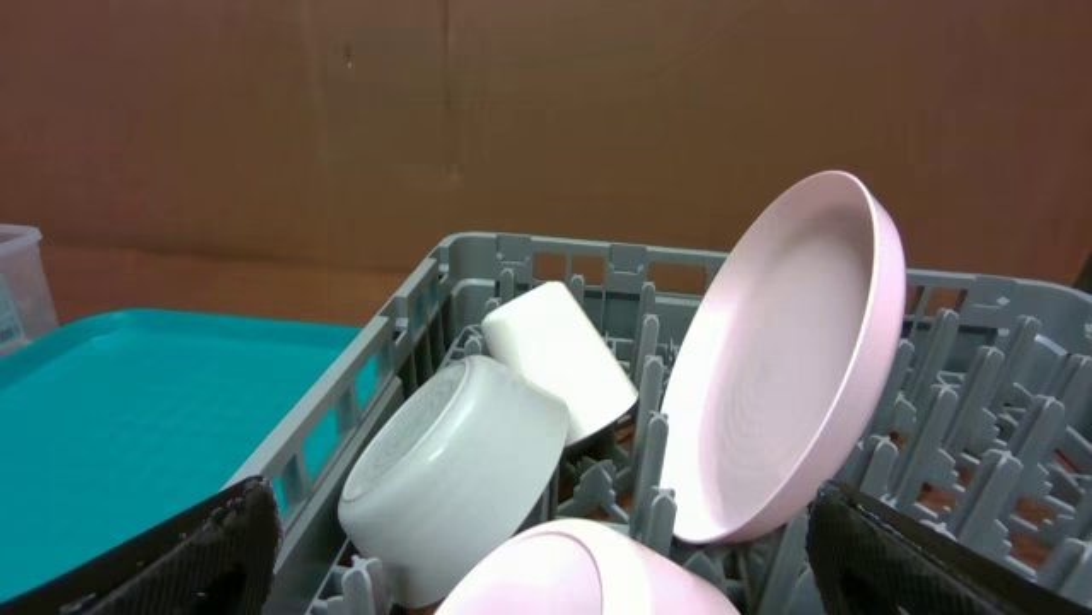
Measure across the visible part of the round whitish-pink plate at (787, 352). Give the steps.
Real size ≈ 16.4 cm
Opposite edges: (710, 540), (859, 182)
Size in the image = √((859 − 710)² + (540 − 182)²) = 388 px
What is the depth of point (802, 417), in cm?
24.5
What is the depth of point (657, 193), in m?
0.583
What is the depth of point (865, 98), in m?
0.521
